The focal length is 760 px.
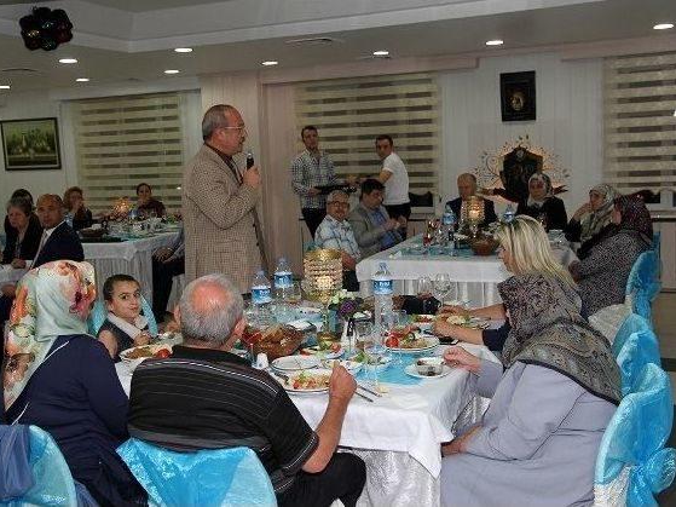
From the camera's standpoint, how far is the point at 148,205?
8399 mm

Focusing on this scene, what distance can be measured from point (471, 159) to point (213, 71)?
3060 mm

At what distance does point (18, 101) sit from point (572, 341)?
993 cm

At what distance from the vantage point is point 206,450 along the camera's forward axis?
1848 millimetres

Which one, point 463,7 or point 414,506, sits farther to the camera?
point 463,7

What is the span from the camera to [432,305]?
137 inches

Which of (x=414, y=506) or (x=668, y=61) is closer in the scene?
(x=414, y=506)

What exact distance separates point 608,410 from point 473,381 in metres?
0.63

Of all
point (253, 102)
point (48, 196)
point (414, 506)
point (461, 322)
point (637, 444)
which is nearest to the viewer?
point (637, 444)

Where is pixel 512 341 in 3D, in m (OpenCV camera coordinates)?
(0.58, 0.29, 2.52)

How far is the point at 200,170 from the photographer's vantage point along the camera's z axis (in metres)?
3.61

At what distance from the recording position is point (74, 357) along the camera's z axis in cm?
219

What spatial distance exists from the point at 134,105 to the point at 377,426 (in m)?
8.43

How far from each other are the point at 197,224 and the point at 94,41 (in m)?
3.37

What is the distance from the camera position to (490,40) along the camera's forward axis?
6998mm

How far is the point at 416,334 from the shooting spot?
115 inches

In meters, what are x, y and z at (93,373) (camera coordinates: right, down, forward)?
(-0.70, 0.34, 2.18)

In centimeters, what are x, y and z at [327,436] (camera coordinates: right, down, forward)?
(-3, 50, 209)

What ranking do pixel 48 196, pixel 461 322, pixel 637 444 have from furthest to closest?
pixel 48 196 > pixel 461 322 > pixel 637 444

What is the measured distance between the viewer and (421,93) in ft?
27.3

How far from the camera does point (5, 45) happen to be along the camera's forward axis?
20.1 feet

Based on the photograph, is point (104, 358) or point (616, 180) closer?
point (104, 358)

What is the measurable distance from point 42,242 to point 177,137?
4.82 meters
